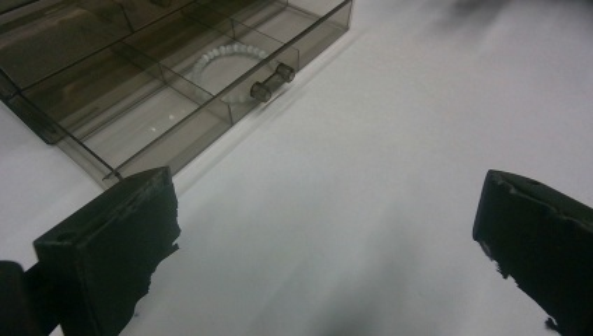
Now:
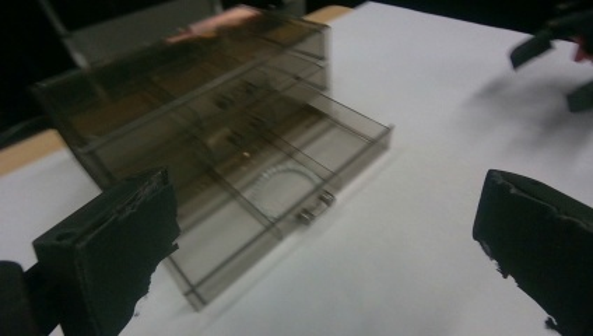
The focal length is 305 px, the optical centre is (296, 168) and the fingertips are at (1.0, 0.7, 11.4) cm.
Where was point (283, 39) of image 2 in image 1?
out of view
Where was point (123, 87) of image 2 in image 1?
out of view
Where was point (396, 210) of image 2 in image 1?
[364, 86]
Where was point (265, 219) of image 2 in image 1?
[207, 94]
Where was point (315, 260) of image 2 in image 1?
[276, 141]
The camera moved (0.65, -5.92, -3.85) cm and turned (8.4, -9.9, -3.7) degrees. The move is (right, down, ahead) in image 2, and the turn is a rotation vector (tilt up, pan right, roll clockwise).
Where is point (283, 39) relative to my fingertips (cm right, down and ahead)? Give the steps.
Same point in image 1: out of view, so can't triangulate
Depth by eye ≈ 31.7 cm
Right of the camera = (x - centre x) × depth / focal length = (283 - 296) × 31.7 / 305 = -1.4 cm
Down from the camera = (y - centre y) × depth / focal length = (39 - 168) × 31.7 / 305 = -13.4 cm
From the fingertips = (right, down, depth) - fingertips = (-1.4, -13.4, 31.7) - (1.0, 0.7, 11.4) = (-2.4, -14.1, 20.3) cm
Between the fingers? no
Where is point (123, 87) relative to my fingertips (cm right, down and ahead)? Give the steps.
Same point in image 1: out of view, so can't triangulate
Depth by eye ≈ 29.3 cm
Right of the camera ≈ -16.8 cm
Down from the camera ≈ -7.8 cm
From the fingertips = (right, down, depth) - fingertips = (-16.8, -7.8, 29.3) - (1.0, 0.7, 11.4) = (-17.8, -8.5, 17.9) cm
Between the fingers? no
